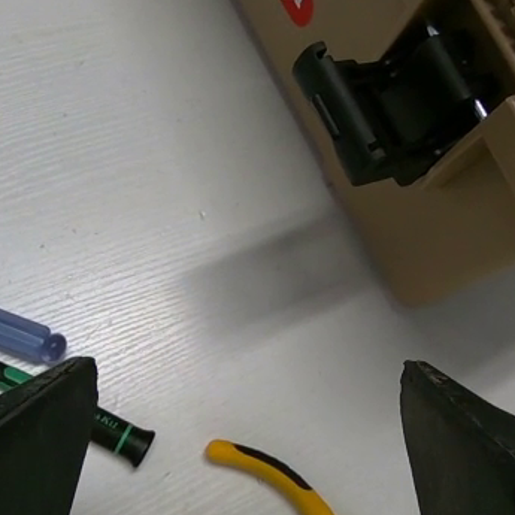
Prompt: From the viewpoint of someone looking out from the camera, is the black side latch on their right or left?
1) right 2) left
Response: 1) right

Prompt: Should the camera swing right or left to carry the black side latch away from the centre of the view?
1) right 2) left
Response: 2) left

